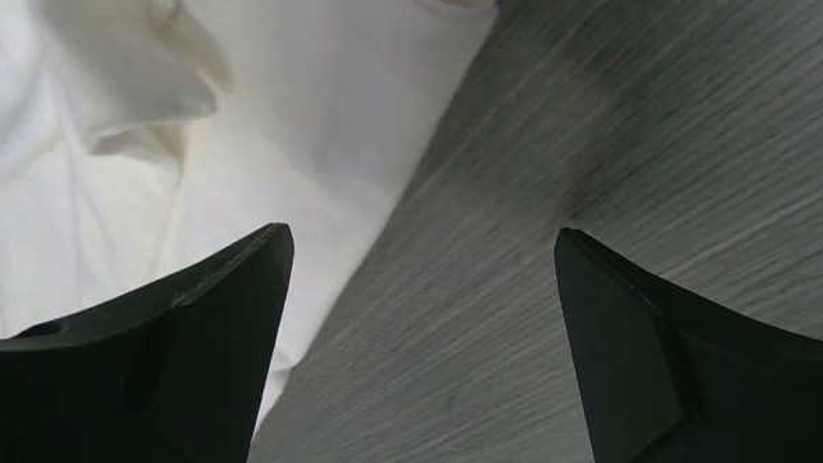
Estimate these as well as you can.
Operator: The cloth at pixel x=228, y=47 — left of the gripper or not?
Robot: yes
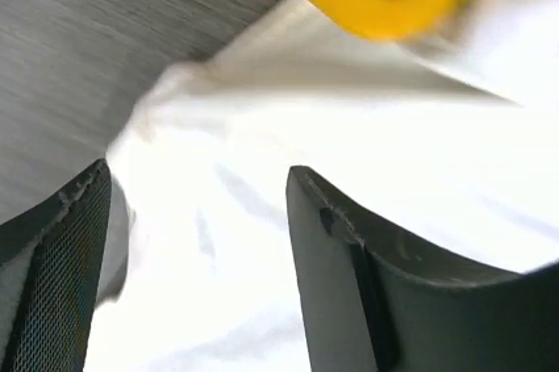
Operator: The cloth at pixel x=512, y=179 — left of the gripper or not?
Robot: no
